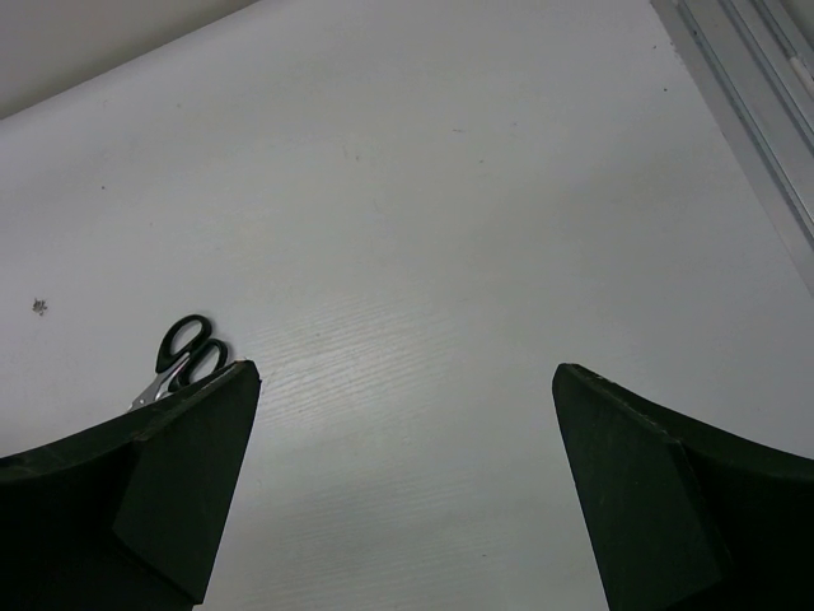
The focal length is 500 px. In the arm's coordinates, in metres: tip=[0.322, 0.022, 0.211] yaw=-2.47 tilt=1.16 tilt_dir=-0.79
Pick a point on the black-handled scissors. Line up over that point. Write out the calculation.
Black-handled scissors: at (176, 365)
Where the gripper would land: (488, 420)
Gap right in the image: about -0.257 m
Gap up in the image: about 0.050 m
Image right, in the arm's axes = (cos(yaw), sin(yaw)) = (cos(-2.47), sin(-2.47)) = (-0.783, -0.622)
Image up, in the arm's axes = (-sin(yaw), cos(yaw)) = (0.622, -0.783)
Move = gap right * image right + gap up * image up = -0.257 * (-0.783, -0.622) + 0.050 * (0.622, -0.783) = (0.232, 0.121) m
New position = tip + move = (0.322, 0.022) + (0.232, 0.121) = (0.554, 0.143) m
Length of the move = sqrt(0.232^2 + 0.121^2) = 0.262 m
Lined up to begin with (within 0.02 m)? 0.262 >= 0.02, so no
